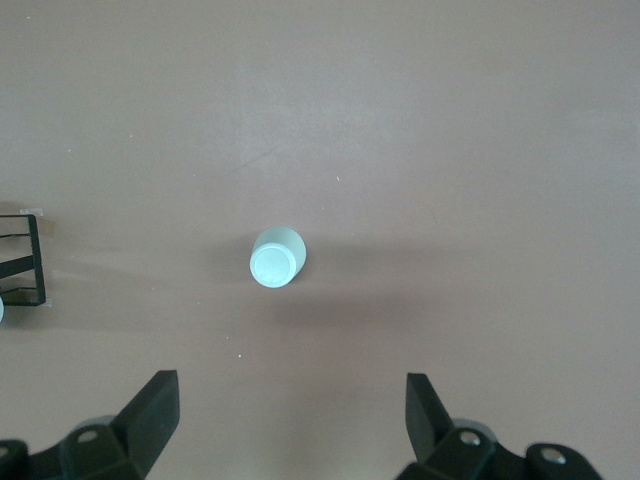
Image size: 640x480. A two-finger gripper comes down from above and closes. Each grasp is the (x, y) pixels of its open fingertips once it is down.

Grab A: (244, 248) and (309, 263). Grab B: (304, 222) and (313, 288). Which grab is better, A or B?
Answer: A

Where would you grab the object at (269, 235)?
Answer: [[250, 242], [304, 270]]

